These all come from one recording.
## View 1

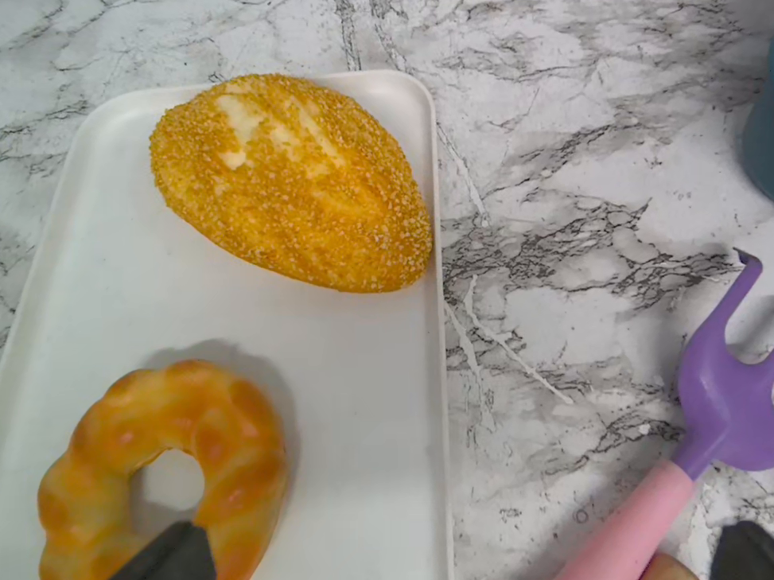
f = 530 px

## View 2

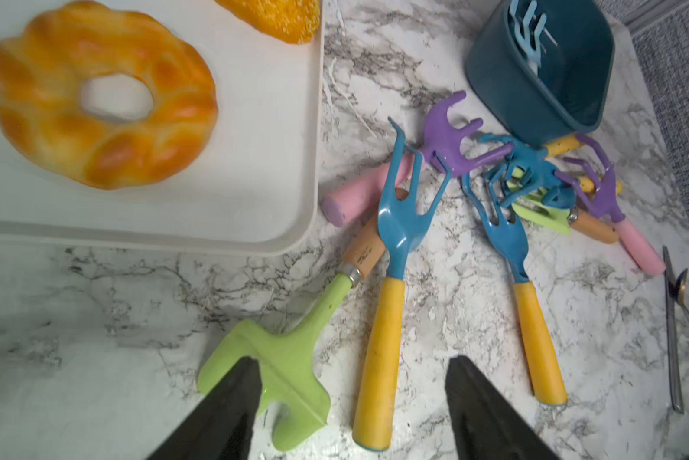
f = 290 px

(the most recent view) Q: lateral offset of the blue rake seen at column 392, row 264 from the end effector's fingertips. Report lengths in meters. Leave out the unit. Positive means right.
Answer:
+0.032
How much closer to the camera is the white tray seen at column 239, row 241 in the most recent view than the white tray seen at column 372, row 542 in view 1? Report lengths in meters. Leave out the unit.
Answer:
0.038
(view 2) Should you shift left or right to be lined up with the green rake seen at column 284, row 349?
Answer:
left
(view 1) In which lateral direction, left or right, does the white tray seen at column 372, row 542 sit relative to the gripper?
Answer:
left
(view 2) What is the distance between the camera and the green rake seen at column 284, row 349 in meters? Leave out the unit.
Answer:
0.164
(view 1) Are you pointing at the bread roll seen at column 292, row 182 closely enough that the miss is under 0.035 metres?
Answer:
No
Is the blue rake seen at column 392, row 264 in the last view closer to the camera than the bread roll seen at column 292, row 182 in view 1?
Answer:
Yes
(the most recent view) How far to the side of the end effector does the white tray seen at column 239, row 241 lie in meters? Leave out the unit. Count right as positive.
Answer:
-0.072
